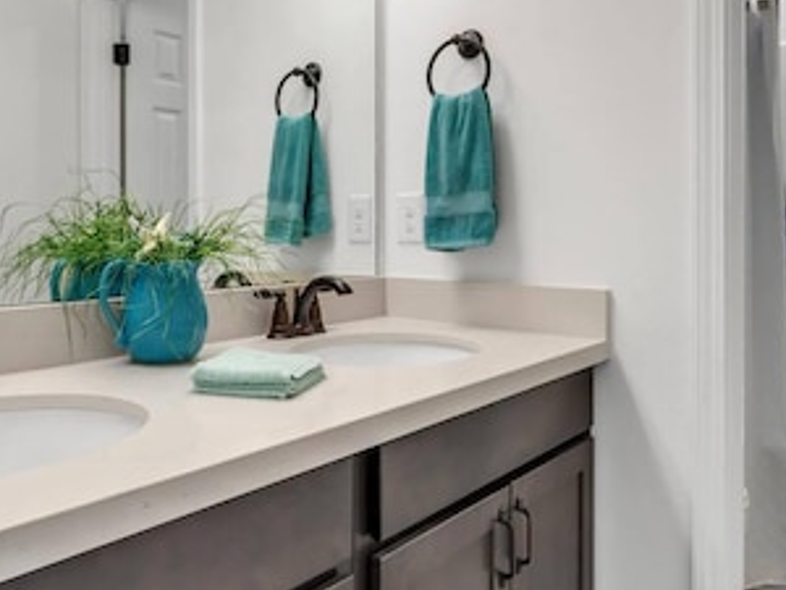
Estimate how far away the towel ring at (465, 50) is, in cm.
173.6
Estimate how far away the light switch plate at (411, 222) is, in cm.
188.0
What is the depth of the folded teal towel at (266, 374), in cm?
104.8
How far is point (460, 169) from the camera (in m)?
1.676
